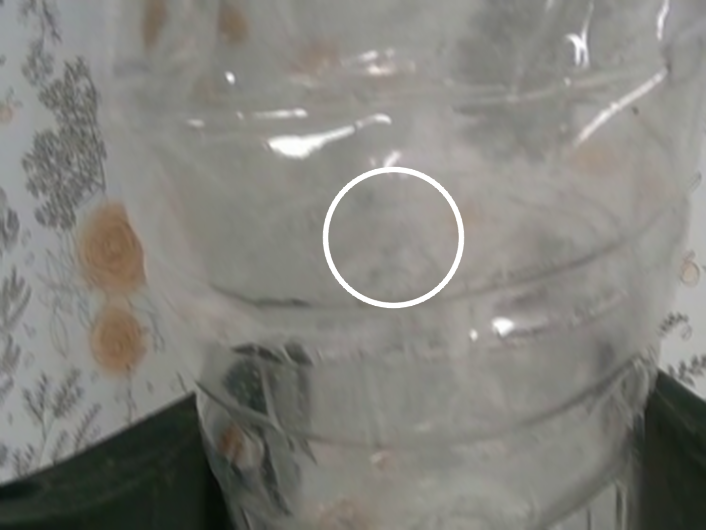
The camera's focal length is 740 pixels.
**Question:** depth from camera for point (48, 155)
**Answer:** 14.5 in

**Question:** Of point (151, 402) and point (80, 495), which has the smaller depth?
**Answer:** point (80, 495)

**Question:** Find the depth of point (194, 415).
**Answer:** 4.3 in

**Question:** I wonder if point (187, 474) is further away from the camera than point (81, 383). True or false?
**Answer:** false

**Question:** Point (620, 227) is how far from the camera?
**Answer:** 11.0 in

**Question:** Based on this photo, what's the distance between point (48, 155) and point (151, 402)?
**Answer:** 5.1 in

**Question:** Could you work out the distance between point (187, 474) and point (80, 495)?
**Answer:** 0.7 in

